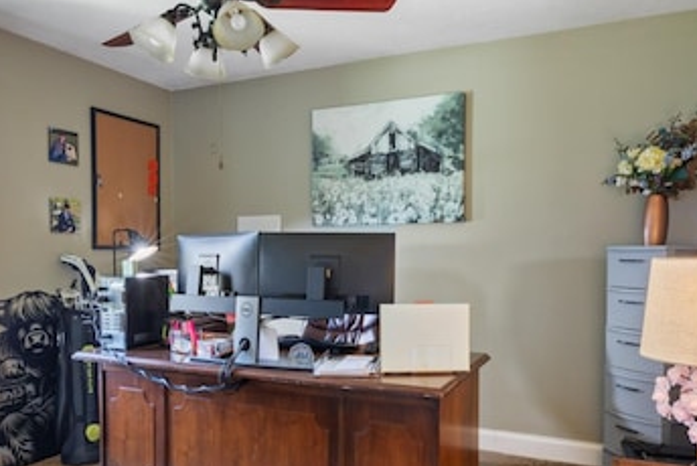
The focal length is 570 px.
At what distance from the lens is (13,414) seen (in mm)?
3302

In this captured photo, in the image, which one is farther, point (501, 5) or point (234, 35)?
point (501, 5)

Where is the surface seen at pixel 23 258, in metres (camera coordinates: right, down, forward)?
(-2.00, 0.16, 3.47)

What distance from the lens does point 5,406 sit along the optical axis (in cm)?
327

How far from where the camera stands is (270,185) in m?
4.40

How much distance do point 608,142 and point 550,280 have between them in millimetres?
876

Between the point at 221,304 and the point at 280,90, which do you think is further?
the point at 280,90

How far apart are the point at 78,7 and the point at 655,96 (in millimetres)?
3265

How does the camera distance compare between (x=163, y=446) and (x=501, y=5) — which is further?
(x=501, y=5)

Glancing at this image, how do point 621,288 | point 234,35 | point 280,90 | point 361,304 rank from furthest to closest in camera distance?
point 280,90
point 621,288
point 361,304
point 234,35

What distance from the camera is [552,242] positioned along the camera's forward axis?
3.53m

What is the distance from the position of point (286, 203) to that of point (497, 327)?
1.78 metres

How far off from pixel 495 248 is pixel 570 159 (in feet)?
2.28

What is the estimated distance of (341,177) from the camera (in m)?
4.10

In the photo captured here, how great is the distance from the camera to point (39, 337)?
350 cm

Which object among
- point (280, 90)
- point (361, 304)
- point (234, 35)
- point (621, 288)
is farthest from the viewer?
point (280, 90)

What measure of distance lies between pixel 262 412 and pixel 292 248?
720 mm

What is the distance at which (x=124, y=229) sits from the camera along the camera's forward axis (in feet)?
13.9

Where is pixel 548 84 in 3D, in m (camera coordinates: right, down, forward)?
(1.21, -0.90, 3.57)

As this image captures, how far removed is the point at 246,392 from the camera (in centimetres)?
243

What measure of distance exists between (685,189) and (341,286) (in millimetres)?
2012

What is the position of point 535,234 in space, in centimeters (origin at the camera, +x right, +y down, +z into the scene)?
(116, 1, 358)

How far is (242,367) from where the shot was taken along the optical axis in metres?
2.43
